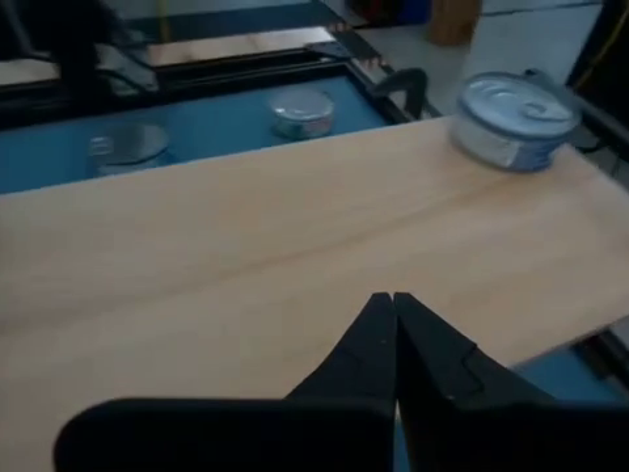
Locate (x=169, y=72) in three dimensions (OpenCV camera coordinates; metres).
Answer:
(-0.208, -0.236, 0.635)

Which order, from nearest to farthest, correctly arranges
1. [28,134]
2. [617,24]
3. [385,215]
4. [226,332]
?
[226,332] < [385,215] < [28,134] < [617,24]

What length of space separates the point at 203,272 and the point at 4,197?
133 mm

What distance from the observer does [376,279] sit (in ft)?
0.750

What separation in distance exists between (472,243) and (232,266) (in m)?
0.139

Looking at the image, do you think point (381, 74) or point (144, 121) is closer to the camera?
point (144, 121)

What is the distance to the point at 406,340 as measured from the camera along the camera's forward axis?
81 mm

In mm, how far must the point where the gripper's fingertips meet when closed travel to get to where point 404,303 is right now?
12

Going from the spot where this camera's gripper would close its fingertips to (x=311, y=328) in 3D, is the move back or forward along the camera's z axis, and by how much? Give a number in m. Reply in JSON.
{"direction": "forward", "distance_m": 0.100}

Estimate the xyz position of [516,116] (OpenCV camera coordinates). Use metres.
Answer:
(0.141, -0.084, 0.288)

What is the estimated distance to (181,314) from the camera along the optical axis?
211 millimetres

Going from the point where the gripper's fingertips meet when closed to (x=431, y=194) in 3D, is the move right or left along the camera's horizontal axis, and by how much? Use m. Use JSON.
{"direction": "right", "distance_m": 0.058}

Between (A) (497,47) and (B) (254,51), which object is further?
(A) (497,47)

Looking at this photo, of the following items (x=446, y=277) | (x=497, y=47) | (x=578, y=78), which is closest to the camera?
(x=446, y=277)

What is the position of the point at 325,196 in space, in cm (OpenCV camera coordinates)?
(0.8, -2.5, 27.2)

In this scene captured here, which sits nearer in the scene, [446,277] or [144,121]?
[446,277]

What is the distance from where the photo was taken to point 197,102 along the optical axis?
1.974 feet

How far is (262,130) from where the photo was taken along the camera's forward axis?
565mm

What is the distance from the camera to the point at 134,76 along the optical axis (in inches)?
22.84

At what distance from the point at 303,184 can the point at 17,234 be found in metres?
0.161

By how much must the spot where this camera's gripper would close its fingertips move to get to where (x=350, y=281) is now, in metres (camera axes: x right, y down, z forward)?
(0.000, 0.005, 0.119)

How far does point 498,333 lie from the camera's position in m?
0.209

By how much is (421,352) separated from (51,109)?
2.046 feet

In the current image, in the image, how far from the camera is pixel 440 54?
256.5cm

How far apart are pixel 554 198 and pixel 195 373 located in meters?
0.245

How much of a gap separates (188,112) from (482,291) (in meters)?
0.485

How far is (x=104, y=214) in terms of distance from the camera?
254 millimetres
